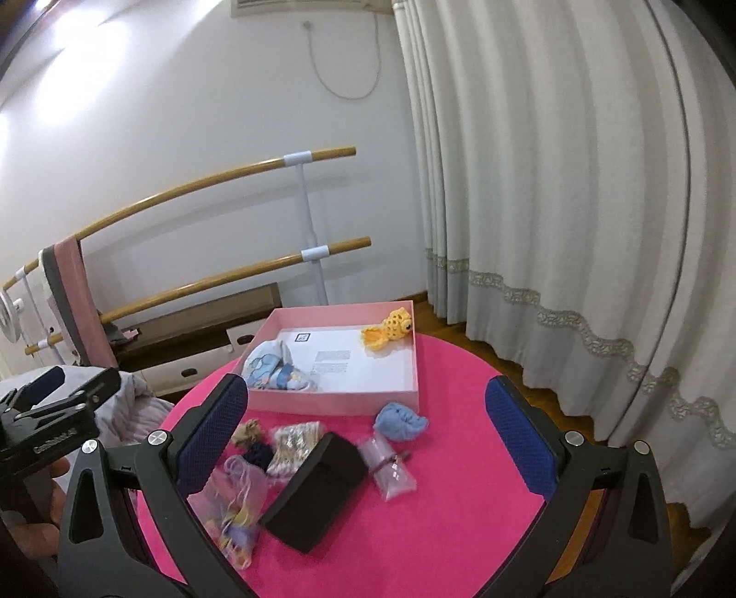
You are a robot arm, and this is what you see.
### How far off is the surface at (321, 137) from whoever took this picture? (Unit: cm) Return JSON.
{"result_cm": 135.1}

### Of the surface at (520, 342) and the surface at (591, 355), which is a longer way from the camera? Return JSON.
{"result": "surface at (520, 342)"}

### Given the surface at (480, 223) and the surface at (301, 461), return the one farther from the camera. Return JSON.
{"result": "surface at (480, 223)"}

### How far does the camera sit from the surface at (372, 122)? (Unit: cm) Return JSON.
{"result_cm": 140.9}

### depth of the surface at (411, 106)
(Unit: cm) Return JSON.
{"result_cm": 133.0}

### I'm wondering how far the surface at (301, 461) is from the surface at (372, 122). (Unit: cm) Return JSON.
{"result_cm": 164.3}

